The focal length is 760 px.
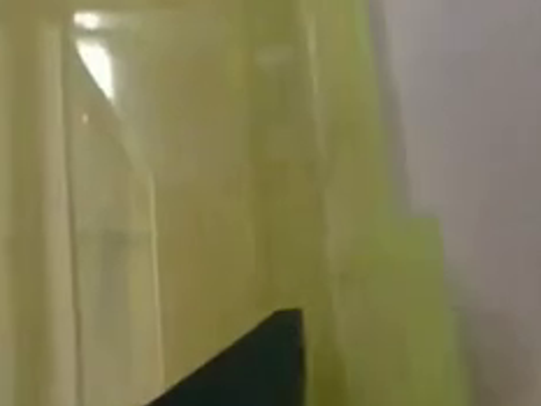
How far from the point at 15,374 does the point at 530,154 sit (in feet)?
0.310

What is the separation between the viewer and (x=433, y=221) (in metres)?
0.126

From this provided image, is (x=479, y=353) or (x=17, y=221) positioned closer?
(x=479, y=353)

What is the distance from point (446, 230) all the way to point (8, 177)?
0.079m

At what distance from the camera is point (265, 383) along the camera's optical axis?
81 millimetres

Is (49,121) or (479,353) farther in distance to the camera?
(49,121)

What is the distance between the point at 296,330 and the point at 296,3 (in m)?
0.071

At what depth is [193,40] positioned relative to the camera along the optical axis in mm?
146

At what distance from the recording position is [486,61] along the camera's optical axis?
0.133m

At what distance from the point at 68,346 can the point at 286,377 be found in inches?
2.22

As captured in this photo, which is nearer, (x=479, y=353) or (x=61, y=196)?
(x=479, y=353)

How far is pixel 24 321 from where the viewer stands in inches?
5.33

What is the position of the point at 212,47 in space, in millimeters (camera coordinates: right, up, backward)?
(-10, 29, -145)

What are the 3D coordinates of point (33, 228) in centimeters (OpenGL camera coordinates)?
(-4.1, -0.5, -14.1)

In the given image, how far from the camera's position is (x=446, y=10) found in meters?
0.138

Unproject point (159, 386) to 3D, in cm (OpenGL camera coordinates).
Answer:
(-1.8, -3.0, -12.7)

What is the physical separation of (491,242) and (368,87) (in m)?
0.036

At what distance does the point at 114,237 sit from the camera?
0.137 metres

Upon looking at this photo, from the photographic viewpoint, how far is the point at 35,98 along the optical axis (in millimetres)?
149

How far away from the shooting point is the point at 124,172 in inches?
5.52

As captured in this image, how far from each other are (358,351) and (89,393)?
0.147 feet
